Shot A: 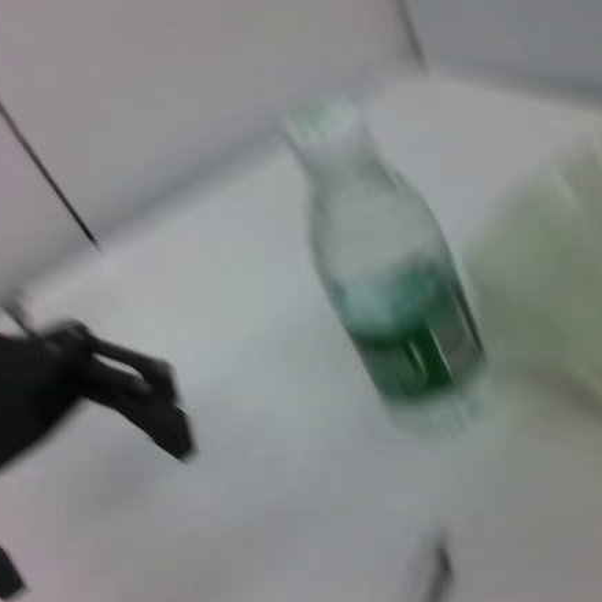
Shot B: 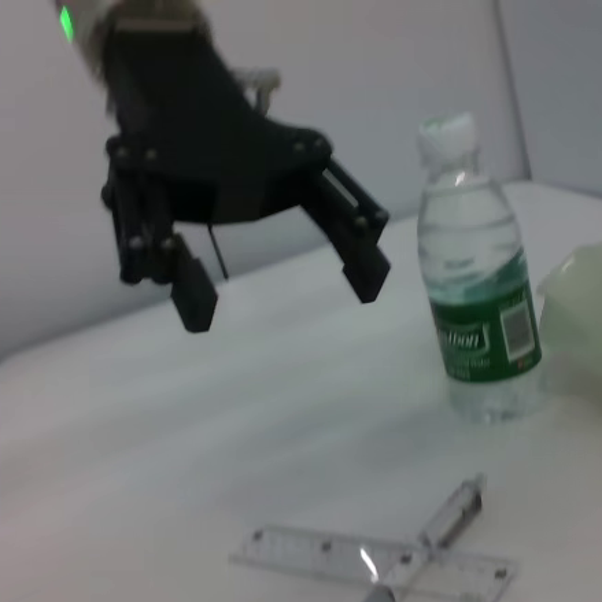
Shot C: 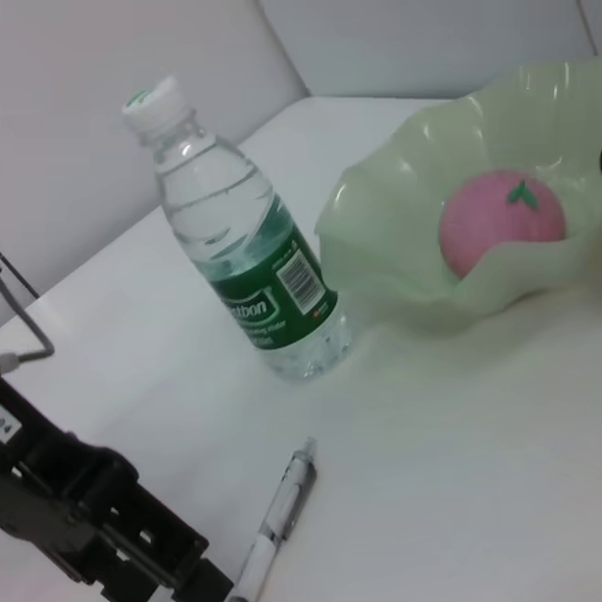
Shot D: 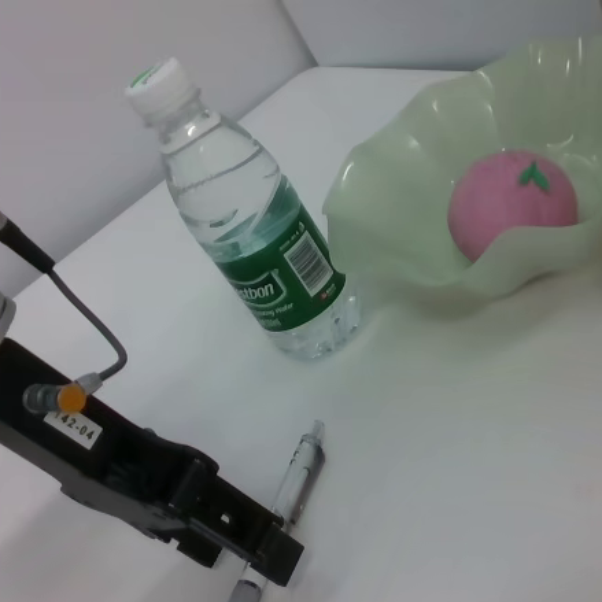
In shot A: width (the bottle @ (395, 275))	2.2 inches
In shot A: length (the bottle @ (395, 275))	5.8 inches
